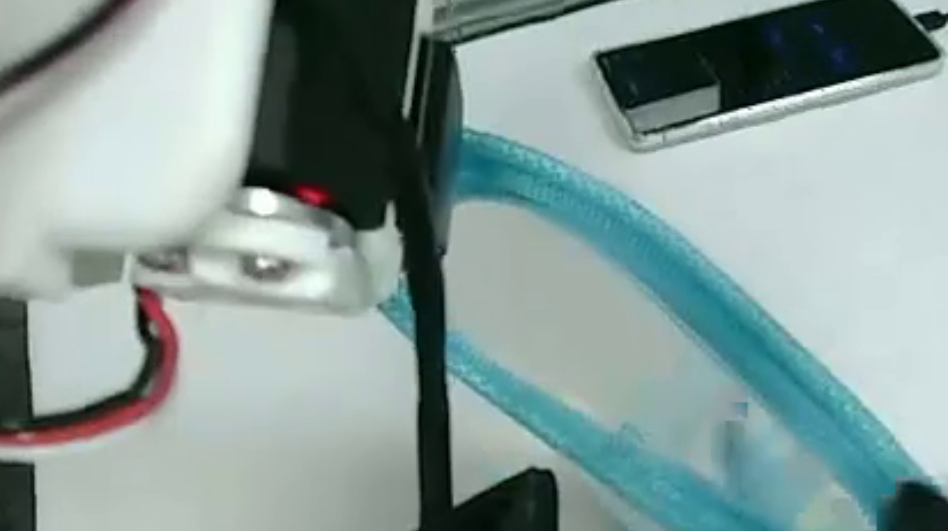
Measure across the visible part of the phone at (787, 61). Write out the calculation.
Physical size: about 17.4 cm
Edge pixels: (614, 103), (924, 28)
Size in the image = sqrt((924 - 614)^2 + (103 - 28)^2) = 319 px
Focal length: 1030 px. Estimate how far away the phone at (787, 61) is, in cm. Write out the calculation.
Distance = focal length * physical size / size in the image = 1030 * 17.4 / 319 = 56.2 cm
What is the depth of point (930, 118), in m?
0.510
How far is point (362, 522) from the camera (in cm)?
35.4
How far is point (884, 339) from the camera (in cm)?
40.8
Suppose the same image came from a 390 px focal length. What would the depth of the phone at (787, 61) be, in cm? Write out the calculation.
Distance = focal length * physical size / size in the image = 390 * 17.4 / 319 = 21.3 cm
